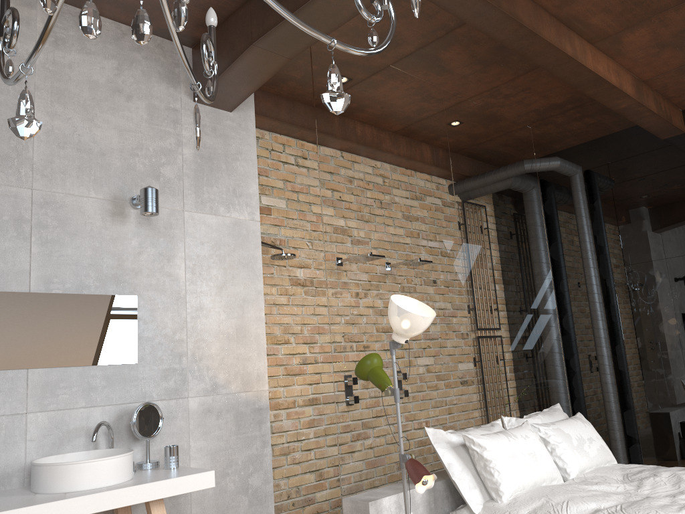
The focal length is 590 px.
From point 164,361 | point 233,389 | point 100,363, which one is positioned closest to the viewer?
point 100,363

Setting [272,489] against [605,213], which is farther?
[605,213]

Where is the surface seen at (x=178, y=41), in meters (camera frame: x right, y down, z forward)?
(-0.38, -0.51, 1.39)

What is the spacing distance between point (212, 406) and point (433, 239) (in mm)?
1934

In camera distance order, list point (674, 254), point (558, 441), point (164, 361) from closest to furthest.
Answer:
point (164, 361)
point (558, 441)
point (674, 254)

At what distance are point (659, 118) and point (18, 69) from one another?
4945 mm

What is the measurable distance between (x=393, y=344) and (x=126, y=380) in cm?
147

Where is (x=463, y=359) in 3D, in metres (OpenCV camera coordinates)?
(0.88, 0.75, 4.31)

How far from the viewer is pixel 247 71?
3.65m

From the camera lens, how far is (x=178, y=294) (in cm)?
354

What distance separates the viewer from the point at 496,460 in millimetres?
3397

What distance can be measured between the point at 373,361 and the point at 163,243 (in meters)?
1.42

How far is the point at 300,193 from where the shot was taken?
4.95 m

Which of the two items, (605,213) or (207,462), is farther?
(605,213)

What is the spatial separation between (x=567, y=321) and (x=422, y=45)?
3.54 meters

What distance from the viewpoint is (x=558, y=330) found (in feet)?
17.6

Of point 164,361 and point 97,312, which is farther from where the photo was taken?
point 164,361

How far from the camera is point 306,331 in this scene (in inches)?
185

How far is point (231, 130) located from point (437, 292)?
72.0 inches

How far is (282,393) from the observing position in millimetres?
4452

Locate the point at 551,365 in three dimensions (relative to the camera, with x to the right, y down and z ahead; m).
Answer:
(1.82, 0.95, 5.18)

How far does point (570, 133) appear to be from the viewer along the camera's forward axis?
5.99 m

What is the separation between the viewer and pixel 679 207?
557 centimetres
